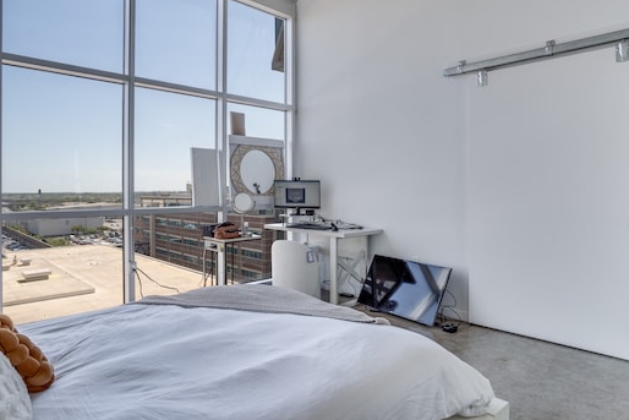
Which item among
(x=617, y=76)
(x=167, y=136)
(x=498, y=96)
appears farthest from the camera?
(x=167, y=136)

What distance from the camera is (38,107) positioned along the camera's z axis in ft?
10.4

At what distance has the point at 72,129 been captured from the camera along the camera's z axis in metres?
3.33

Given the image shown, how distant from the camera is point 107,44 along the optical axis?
3.46 m

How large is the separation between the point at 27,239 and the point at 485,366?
357 centimetres

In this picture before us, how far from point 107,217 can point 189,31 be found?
207cm

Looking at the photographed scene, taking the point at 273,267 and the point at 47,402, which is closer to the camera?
the point at 47,402

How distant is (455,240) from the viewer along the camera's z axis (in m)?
3.52

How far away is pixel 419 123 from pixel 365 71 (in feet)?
3.01

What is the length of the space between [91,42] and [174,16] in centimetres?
90

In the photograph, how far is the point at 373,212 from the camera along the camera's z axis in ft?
13.6

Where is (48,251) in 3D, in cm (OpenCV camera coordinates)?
(-223, 34, 332)

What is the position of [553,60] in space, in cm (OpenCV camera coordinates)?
(180, -113, 289)

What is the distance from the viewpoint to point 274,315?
173cm

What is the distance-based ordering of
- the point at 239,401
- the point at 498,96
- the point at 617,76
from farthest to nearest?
the point at 498,96 → the point at 617,76 → the point at 239,401

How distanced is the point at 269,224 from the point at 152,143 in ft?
5.31

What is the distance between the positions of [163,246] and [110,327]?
2445mm

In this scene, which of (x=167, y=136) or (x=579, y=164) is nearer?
(x=579, y=164)

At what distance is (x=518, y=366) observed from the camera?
2607mm

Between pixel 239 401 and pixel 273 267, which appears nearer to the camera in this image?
pixel 239 401

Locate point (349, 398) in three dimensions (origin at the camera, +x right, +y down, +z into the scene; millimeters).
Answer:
(98, 524, 1121)

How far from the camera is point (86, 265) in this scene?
3.55 metres

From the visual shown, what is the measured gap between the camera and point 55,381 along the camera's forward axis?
1224mm
